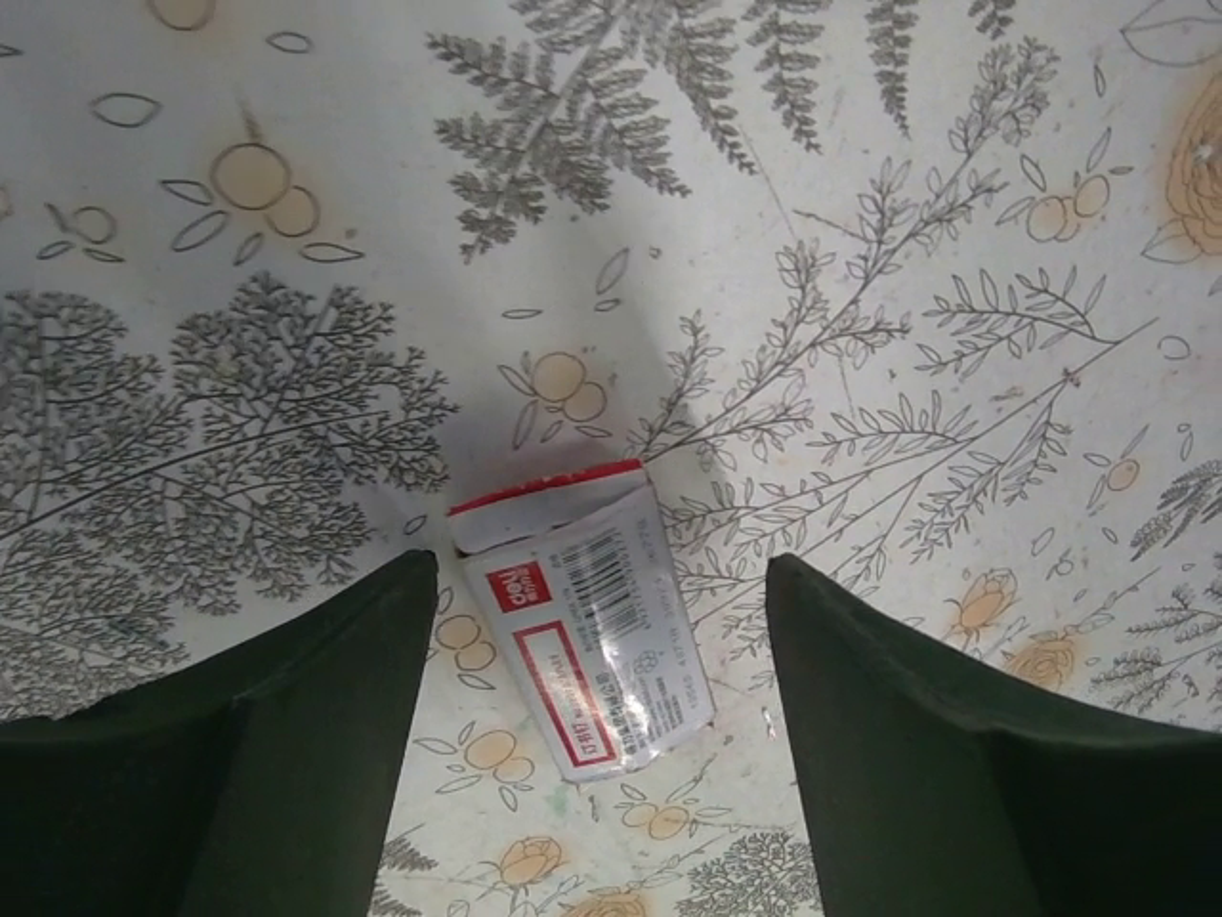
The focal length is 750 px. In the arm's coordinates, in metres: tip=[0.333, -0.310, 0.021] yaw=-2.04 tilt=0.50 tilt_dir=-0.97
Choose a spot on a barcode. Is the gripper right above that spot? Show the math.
Barcode: at (596, 564)
Going straight down, the gripper lands at: (596, 561)
Gap right in the image ≈ -0.002 m
Gap up in the image ≈ 0.004 m
Image right, in the arm's axes = (cos(yaw), sin(yaw)) = (cos(-2.04), sin(-2.04)) = (-0.452, -0.892)
Image up, in the arm's axes = (-sin(yaw), cos(yaw)) = (0.892, -0.452)
Move = gap right × image right + gap up × image up = -0.002 × (-0.452, -0.892) + 0.004 × (0.892, -0.452) = (0.004, 0.000) m
Goal = tip + move = (0.333, -0.310) + (0.004, 0.000) = (0.337, -0.310) m
Distance to move = √(0.004² + 0.000²) = 0.004 m
Lined up (within 0.02 m)? 0.004 < 0.02, so yes
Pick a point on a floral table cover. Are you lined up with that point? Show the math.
Floral table cover: at (358, 266)
Going straight down, the gripper lands at: (596, 561)
Gap right in the image ≈ -0.038 m
Gap up in the image ≈ 0.058 m
Image right, in the arm's axes = (cos(yaw), sin(yaw)) = (cos(-2.04), sin(-2.04)) = (-0.452, -0.892)
Image up, in the arm's axes = (-sin(yaw), cos(yaw)) = (0.892, -0.452)
Move = gap right × image right + gap up × image up = -0.038 × (-0.452, -0.892) + 0.058 × (0.892, -0.452) = (0.069, 0.008) m
Goal = tip + move = (0.333, -0.310) + (0.069, 0.008) = (0.402, -0.302) m
Distance to move = √(0.069² + 0.008²) = 0.069 m
Lined up (within 0.02 m)? 0.069 ≥ 0.02, so no
